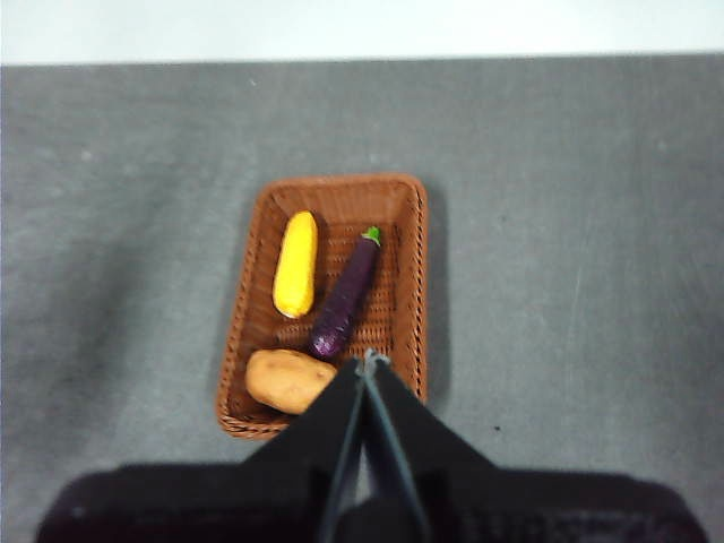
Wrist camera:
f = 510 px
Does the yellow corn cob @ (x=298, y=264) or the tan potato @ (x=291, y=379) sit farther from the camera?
Looks like the yellow corn cob.
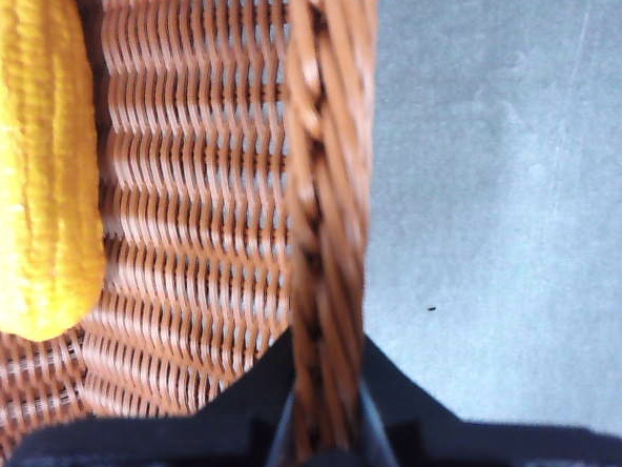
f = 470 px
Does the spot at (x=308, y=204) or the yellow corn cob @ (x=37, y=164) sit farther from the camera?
Looks like the yellow corn cob @ (x=37, y=164).
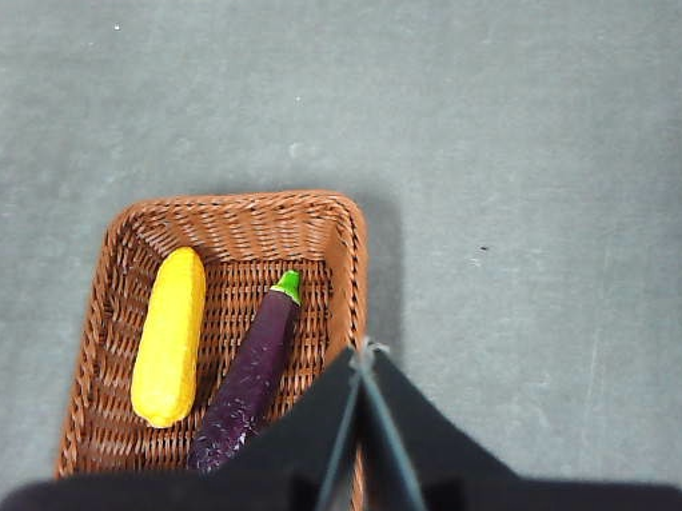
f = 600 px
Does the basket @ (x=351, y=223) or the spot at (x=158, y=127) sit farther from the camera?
Looks like the spot at (x=158, y=127).
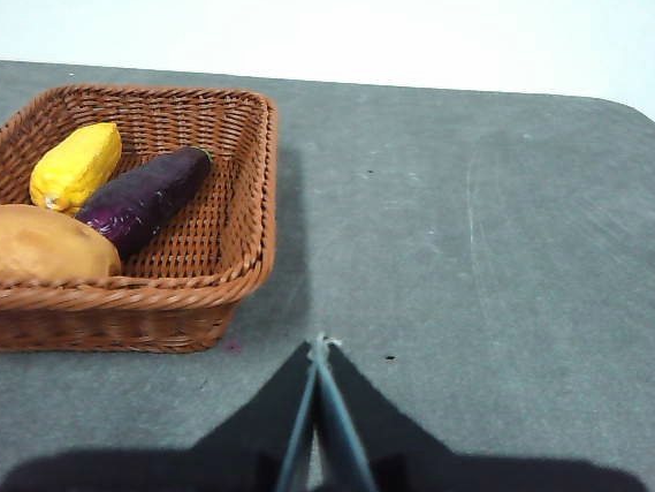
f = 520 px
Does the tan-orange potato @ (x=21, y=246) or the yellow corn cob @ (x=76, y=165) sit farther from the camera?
Looks like the yellow corn cob.
